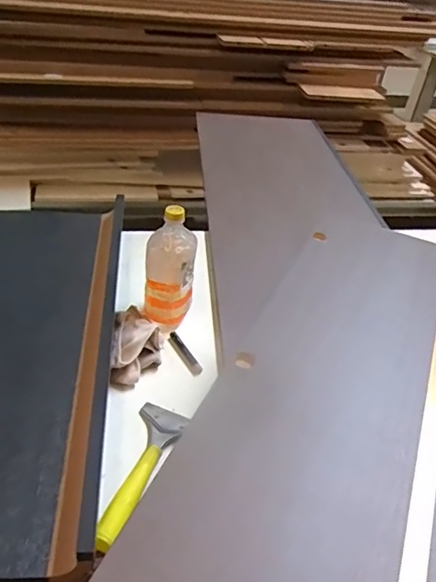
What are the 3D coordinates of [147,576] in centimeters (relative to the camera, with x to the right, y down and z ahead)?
(-7.3, 29.4, 51.5)

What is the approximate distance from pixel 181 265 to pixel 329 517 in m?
0.412

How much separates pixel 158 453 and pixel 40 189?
5.239 ft

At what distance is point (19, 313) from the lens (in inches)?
33.92

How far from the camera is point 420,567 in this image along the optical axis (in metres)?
0.562

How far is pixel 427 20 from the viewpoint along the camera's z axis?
2.183 meters

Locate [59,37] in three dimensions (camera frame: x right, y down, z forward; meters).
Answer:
(-0.604, -0.963, 1.848)

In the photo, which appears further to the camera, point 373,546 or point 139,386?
point 139,386

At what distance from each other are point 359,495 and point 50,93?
1.724m

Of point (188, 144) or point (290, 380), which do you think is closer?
point (290, 380)

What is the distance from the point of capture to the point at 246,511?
0.590 m

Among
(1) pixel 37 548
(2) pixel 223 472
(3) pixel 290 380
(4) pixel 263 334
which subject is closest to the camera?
(1) pixel 37 548

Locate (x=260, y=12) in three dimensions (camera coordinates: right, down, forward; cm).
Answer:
(17.5, -117.0, 209.2)

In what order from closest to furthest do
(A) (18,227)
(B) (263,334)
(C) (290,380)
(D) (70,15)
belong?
(C) (290,380), (B) (263,334), (A) (18,227), (D) (70,15)

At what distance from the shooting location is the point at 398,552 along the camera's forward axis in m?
0.574

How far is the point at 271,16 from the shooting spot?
2107mm

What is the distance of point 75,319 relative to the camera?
0.842 meters

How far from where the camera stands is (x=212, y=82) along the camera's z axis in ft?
6.455

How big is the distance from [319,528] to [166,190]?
71.43 inches

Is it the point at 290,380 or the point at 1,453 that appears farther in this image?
the point at 290,380

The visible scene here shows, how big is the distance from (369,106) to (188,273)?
165.5 centimetres

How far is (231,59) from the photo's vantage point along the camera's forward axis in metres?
1.912

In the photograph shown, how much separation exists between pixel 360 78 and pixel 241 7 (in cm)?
56.8
